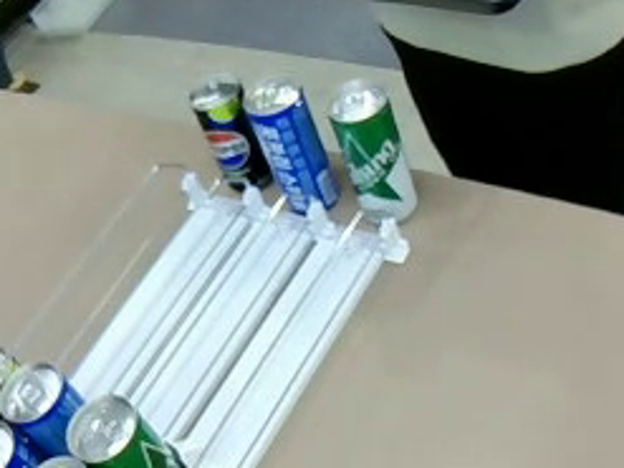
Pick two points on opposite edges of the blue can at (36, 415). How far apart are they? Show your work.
Real size ≈ 4.8 cm
Edges: (20, 434), (67, 384)
Apparent size = √((67 − 20)² + (434 − 384)²) = 69 px
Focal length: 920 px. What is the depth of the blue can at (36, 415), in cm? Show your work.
Depth = focal length × real size / apparent size = 920 × 4.8 / 69 = 64.0 cm
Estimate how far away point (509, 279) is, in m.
0.744
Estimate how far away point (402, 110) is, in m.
2.279
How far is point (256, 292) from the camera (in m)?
0.806
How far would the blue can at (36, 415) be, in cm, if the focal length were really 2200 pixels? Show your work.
Depth = focal length × real size / apparent size = 2200 × 4.8 / 69 = 153.0 cm
